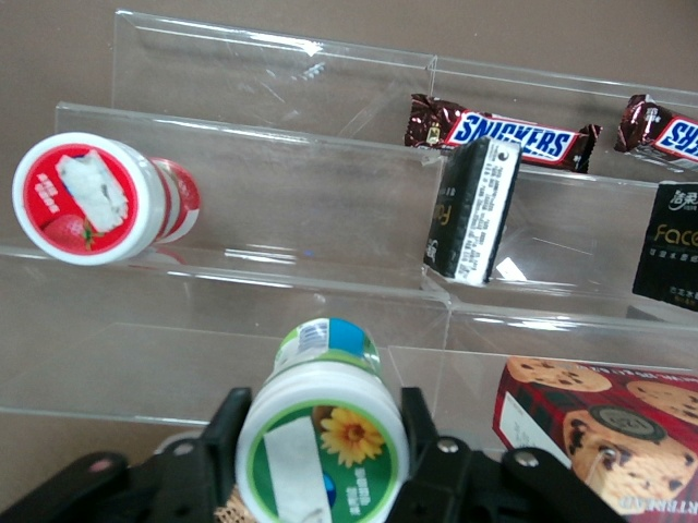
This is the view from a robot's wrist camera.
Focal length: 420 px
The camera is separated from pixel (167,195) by 199 millimeters.
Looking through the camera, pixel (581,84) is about 352 millimeters away.
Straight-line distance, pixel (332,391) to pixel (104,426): 327 millimeters.
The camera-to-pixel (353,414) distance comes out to 123 millimeters.
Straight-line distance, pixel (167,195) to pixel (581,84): 341 millimeters.
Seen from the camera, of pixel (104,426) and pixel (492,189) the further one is pixel (104,426).
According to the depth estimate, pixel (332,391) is 124 millimeters from the camera.
